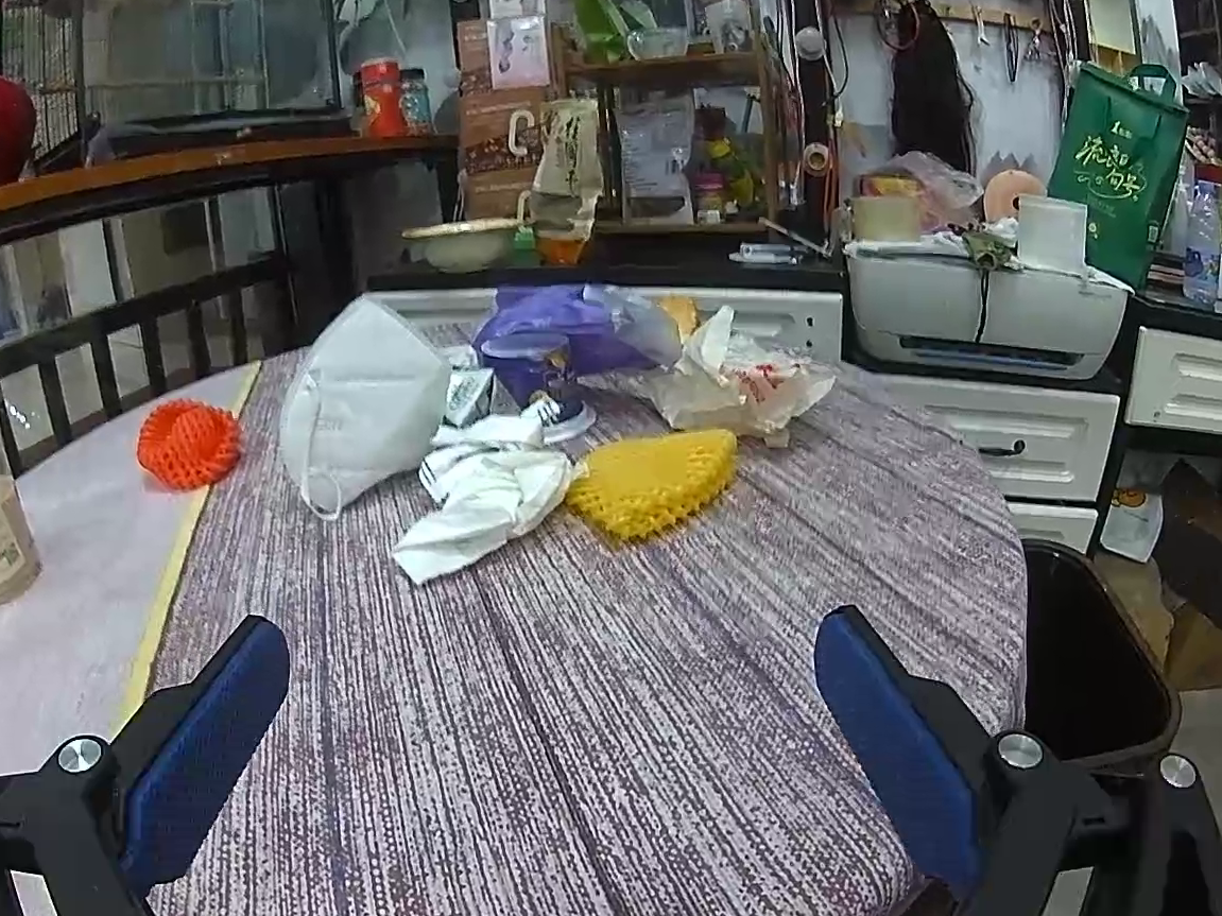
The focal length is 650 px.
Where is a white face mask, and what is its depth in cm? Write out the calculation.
Pixel: (365, 405)
Edge pixels: (297, 484), (423, 337)
Size in pixels = sqrt((423 - 297)**2 + (484 - 337)**2) = 194 px
True size ~ 11.2 cm
Depth = focal length * true size / size in pixels = 650 * 11.2 / 194 = 37.5 cm
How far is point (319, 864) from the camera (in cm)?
15.5
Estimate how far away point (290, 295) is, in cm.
159.3
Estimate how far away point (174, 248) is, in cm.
134.6
